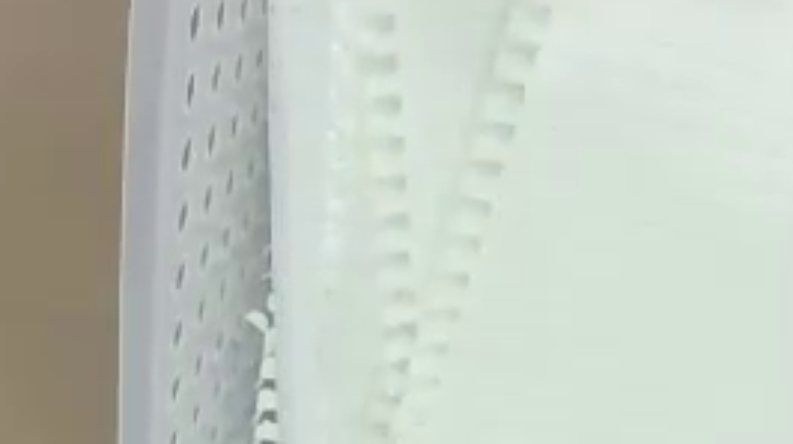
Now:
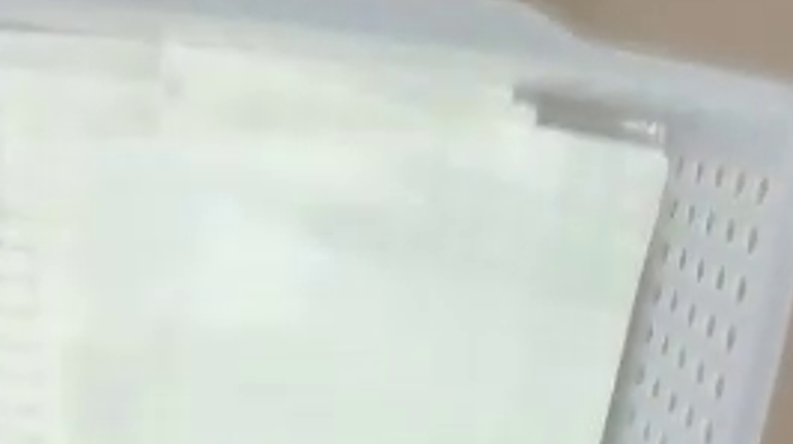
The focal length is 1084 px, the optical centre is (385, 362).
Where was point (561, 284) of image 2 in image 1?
out of view
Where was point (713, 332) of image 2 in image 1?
out of view
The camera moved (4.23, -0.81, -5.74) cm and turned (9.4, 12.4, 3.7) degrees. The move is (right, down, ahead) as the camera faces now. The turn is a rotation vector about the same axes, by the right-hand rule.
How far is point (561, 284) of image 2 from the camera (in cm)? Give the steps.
In image 1: out of view, so can't triangulate
Depth ≈ 29.8 cm
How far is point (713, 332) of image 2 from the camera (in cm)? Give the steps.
In image 1: out of view, so can't triangulate
Depth ≈ 25.7 cm
